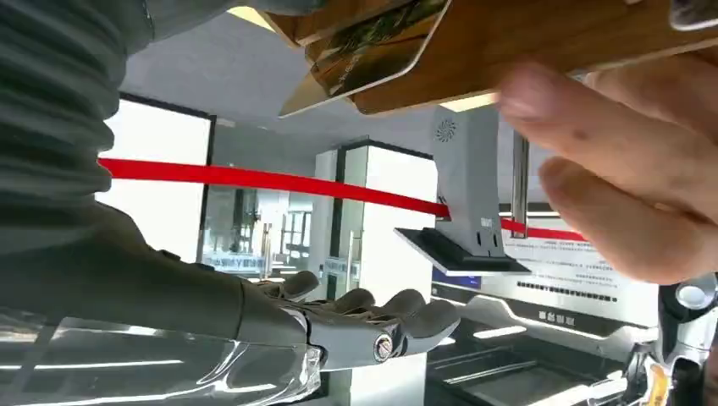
How far from the camera would you say pixel x=176, y=41 is? Roughly is fine. Answer: Approximately 2.0 metres.
